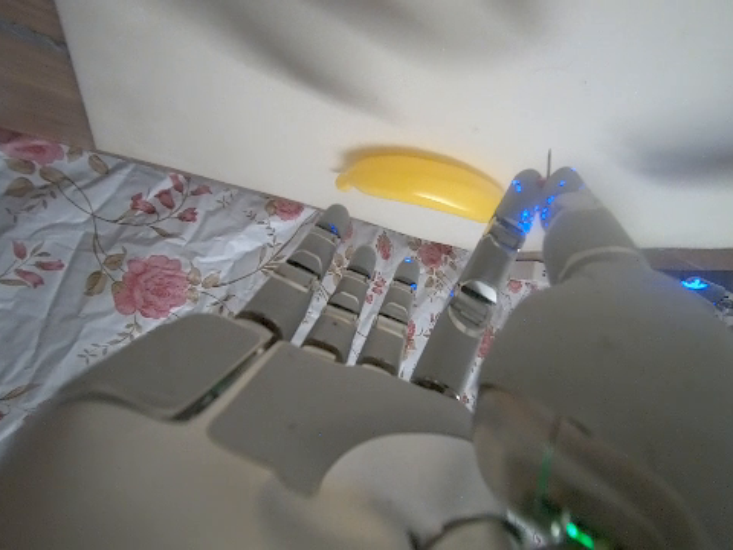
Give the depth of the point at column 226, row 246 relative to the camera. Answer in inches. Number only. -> 20.6
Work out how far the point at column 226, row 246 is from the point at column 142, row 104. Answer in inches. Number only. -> 10.8
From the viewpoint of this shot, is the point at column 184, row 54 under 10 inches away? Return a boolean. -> True
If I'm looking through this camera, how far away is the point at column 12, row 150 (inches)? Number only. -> 16.8
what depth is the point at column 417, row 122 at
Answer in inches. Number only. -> 8.7
